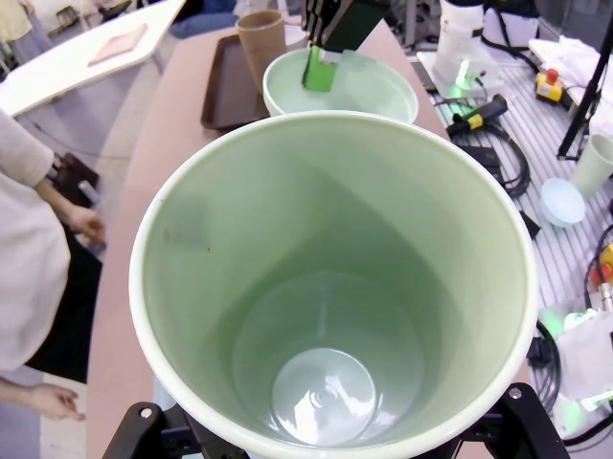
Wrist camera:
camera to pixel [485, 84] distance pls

805 mm

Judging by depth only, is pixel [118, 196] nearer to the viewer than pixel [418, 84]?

no

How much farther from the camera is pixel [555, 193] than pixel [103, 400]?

207 mm

